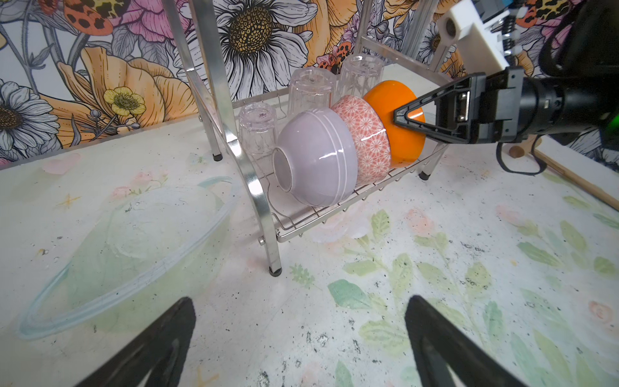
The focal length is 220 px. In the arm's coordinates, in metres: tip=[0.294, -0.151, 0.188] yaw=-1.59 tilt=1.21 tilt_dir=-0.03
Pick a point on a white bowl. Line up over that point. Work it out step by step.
White bowl: pixel (314, 153)
Where the gripper would land: (293, 362)
Offset right in the image ≈ 0.017 m
Offset up in the image ≈ 0.145 m
Image right, in the arm's axes = (cos(yaw), sin(yaw)) = (cos(-1.59), sin(-1.59)) = (-0.019, -1.000)
Image up, in the arm's axes = (-sin(yaw), cos(yaw)) = (1.000, -0.019)
Move = offset right · image right + offset up · image up = 0.017 · (-0.019, -1.000) + 0.145 · (1.000, -0.019) = (0.145, -0.020) m
Goal = tip + move = (0.294, -0.151) + (0.145, -0.020) = (0.439, -0.171) m
Length of the move = √(0.145² + (-0.020)²) = 0.146 m
Lined up already (within 0.02 m)? 0.146 ≥ 0.02, so no
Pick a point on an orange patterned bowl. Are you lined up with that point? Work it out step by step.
Orange patterned bowl: pixel (362, 120)
Where the gripper would land: (293, 362)
Offset right in the image ≈ 0.071 m
Offset up in the image ≈ 0.189 m
Image right, in the arm's axes = (cos(yaw), sin(yaw)) = (cos(-1.59), sin(-1.59)) = (-0.019, -1.000)
Image up, in the arm's axes = (-sin(yaw), cos(yaw)) = (1.000, -0.019)
Move = offset right · image right + offset up · image up = 0.071 · (-0.019, -1.000) + 0.189 · (1.000, -0.019) = (0.188, -0.075) m
Goal = tip + move = (0.294, -0.151) + (0.188, -0.075) = (0.482, -0.226) m
Length of the move = √(0.188² + (-0.075)²) = 0.202 m
Lined up (within 0.02 m)? 0.202 ≥ 0.02, so no
